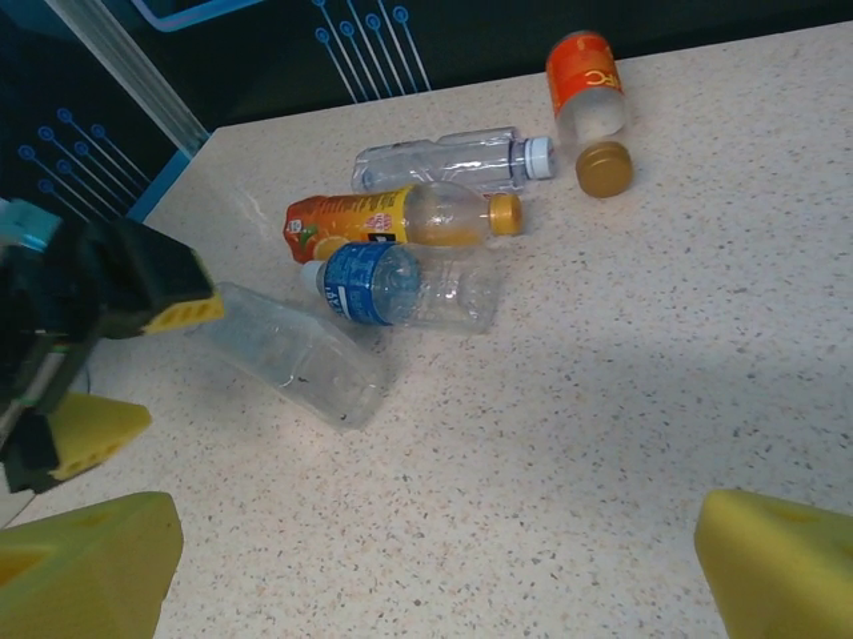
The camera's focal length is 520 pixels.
Query: Keeping the label near (321, 225) still, would the gripper need to go left to be in line with it?
Result: yep
Query: Is the orange juice bottle near (433, 213) out of reach for the gripper fingertips if they can only go 30 inches in a straight line?
Result: nope
